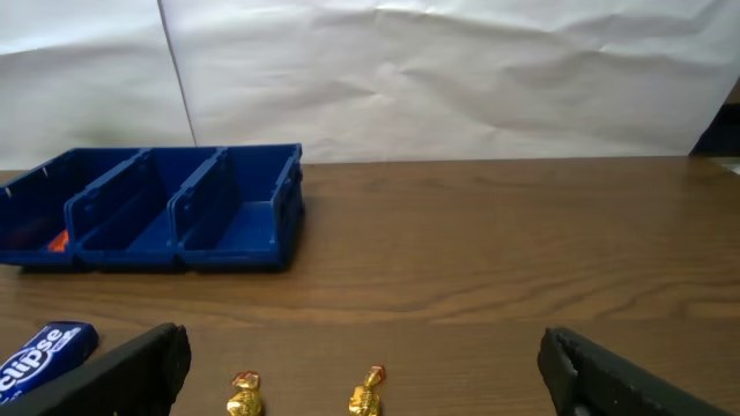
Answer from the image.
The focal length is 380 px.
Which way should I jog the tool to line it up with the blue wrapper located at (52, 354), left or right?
left
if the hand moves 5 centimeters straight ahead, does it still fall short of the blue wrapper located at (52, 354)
yes
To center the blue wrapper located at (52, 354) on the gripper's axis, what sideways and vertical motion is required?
left by 23.0 centimeters; down by 14.6 centimeters
